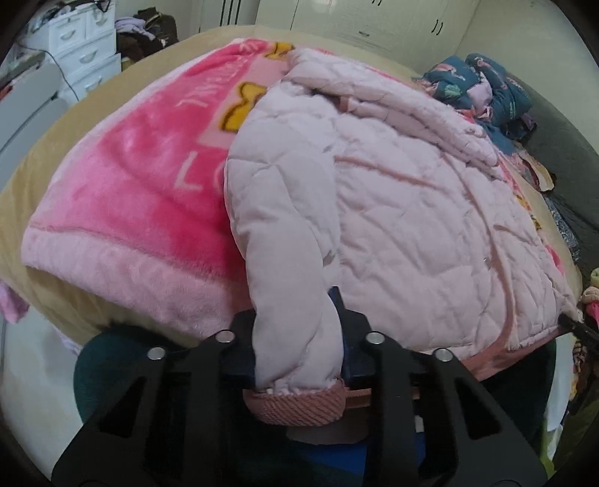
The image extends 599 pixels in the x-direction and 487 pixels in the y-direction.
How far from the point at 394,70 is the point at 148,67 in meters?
1.27

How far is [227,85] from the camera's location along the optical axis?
30.5 centimetres

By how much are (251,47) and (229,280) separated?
61.7 centimetres

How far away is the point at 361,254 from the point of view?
151 mm

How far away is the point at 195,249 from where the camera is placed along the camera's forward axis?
0.14m

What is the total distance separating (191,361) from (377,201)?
16.7 centimetres

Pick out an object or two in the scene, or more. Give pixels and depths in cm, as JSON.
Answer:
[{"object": "bright pink plush blanket", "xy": [131, 187], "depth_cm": 14.3}, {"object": "ribbed darker pink cuff", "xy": [295, 406], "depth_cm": 6.6}, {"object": "pale pink quilted jacket", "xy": [411, 224], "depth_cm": 17.3}]

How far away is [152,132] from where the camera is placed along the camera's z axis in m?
0.20

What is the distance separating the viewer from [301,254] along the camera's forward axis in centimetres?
9.9

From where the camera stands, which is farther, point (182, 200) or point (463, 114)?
point (463, 114)

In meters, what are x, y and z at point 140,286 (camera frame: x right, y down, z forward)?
(-0.097, 0.029, 0.114)

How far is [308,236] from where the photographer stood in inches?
4.19

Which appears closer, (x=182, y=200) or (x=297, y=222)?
(x=297, y=222)

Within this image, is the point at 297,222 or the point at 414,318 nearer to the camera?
the point at 297,222

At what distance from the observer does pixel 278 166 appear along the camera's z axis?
0.13m

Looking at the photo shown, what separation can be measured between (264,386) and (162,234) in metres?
0.11

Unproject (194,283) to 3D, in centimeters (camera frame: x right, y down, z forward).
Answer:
(-6.3, 2.7, 12.7)

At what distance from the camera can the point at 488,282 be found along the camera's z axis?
17.9cm
